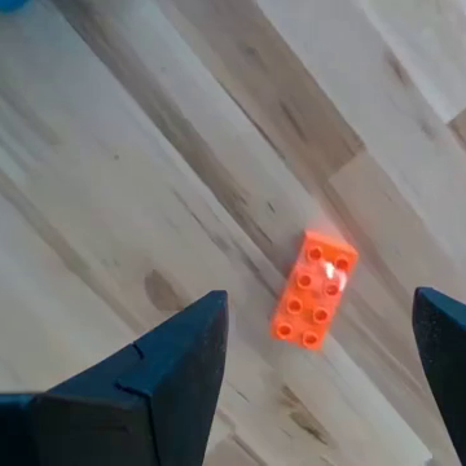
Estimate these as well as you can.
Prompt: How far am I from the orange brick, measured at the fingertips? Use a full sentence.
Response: The distance from the fingertips to the orange brick is 130 millimetres.

